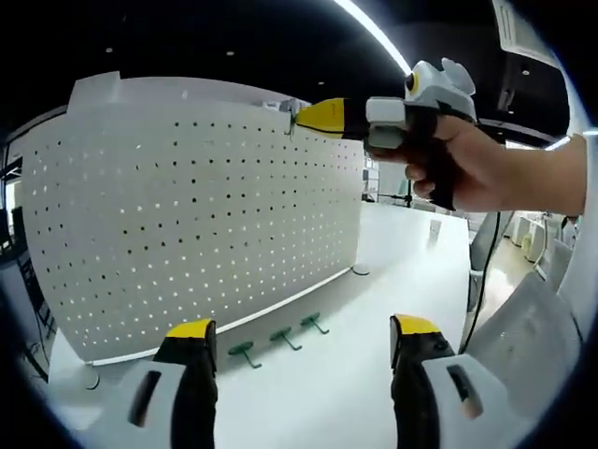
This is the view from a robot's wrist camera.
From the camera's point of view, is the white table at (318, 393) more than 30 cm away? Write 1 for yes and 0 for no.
0
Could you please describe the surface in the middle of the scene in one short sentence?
It is a smooth, white tabletop in a bright indoor room.
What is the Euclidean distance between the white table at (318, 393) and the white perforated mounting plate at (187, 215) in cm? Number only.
29.4
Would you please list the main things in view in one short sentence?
There is a white board full of holes, three green hooks or pegs, a hand holding a yellow-tipped gripper device, and a pair of yellow-tipped gripper fingers.
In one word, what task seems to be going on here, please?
Hanging
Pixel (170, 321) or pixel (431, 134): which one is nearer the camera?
pixel (431, 134)
